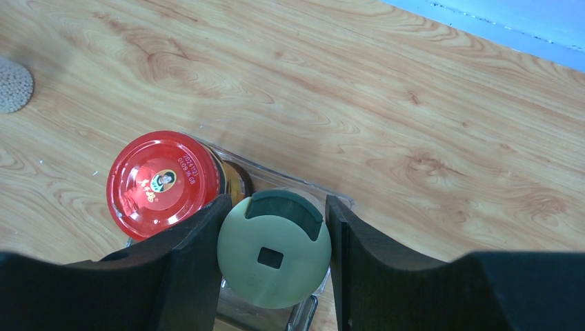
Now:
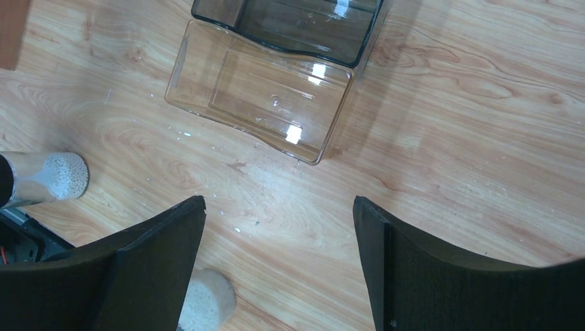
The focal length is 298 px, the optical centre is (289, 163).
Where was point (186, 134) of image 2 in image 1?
out of view
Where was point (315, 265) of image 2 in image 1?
out of view
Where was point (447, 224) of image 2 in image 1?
out of view
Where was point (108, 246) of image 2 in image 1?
on the gripper
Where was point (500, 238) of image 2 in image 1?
out of view
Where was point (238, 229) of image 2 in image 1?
out of view
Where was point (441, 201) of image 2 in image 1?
out of view
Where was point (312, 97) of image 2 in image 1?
out of view
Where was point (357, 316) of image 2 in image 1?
out of view
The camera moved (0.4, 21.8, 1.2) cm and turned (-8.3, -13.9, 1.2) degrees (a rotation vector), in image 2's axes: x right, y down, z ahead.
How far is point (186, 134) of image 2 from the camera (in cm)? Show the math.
In image 1: out of view, so can't triangulate
Estimated depth ≈ 34.8 cm
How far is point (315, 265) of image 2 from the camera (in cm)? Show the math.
In image 1: out of view, so can't triangulate
Estimated depth ≈ 30.5 cm
